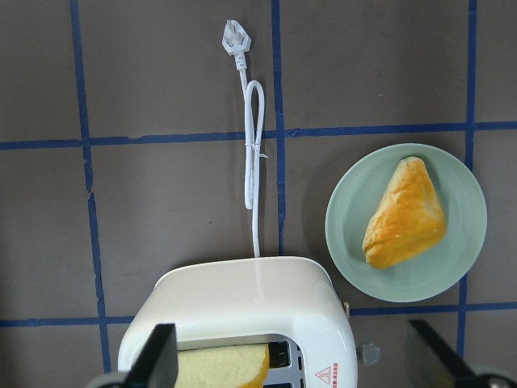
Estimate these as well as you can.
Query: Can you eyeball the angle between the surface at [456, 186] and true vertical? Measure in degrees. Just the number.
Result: 60
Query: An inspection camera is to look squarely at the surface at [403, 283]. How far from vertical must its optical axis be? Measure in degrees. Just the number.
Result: 22
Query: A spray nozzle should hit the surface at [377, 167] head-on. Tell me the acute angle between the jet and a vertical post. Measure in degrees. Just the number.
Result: 18
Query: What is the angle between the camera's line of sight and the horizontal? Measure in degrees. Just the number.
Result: 82
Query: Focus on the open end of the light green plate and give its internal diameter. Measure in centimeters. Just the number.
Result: 18.8
